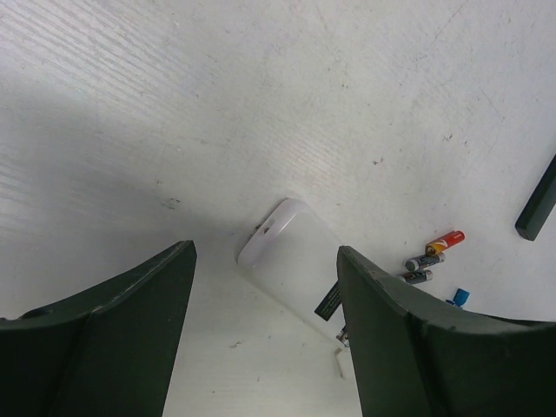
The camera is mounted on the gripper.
is the dark label near (331, 303) on the gripper's right side
(yes/no)
=> yes
